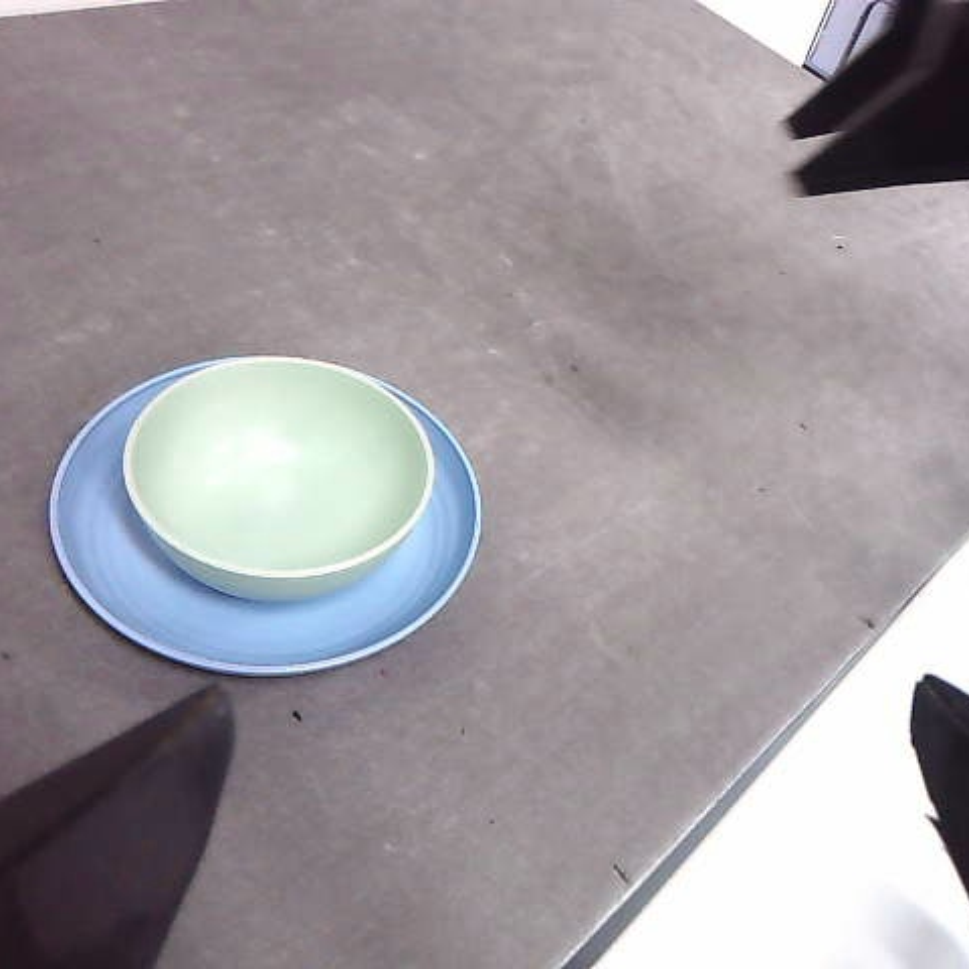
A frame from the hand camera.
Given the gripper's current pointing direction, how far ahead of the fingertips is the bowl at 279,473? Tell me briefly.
Still 36.1 cm.
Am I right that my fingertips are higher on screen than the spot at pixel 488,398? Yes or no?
No.
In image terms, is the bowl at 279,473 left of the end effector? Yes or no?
yes
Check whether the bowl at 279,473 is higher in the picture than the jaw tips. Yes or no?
Yes.
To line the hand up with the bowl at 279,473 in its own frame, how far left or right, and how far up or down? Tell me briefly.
Go 16.1 cm to the left and 9.6 cm down.
